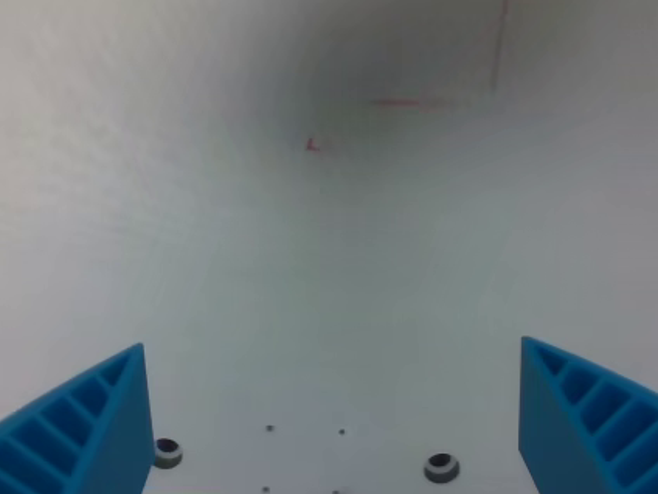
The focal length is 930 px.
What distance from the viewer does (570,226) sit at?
0.440 meters

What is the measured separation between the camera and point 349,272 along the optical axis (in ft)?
1.466

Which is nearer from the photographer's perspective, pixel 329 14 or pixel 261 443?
pixel 329 14

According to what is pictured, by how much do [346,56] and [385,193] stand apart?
6.4 cm

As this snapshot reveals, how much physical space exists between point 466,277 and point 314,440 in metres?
0.116

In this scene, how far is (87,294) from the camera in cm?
45.0

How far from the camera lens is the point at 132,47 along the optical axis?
40.9 cm

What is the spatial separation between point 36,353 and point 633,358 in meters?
0.295

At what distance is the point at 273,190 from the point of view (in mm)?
432

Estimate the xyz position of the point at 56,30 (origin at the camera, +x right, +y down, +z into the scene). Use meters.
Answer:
(-0.116, -0.092, 0.406)

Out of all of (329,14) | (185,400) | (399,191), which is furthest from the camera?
(185,400)

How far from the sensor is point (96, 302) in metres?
0.451

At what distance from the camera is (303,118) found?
421mm

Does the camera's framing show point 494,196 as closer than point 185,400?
Yes

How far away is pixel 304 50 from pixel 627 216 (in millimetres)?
167

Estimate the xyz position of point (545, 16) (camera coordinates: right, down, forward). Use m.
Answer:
(0.092, -0.097, 0.406)

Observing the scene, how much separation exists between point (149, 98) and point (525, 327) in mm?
207

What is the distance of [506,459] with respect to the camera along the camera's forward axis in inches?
19.03

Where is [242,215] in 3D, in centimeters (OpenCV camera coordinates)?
(-4.0, -1.5, 43.6)

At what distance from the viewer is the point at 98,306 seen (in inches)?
17.79

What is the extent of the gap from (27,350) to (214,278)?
0.331 ft

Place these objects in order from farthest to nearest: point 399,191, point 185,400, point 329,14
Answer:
point 185,400, point 399,191, point 329,14

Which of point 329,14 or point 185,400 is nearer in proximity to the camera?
point 329,14
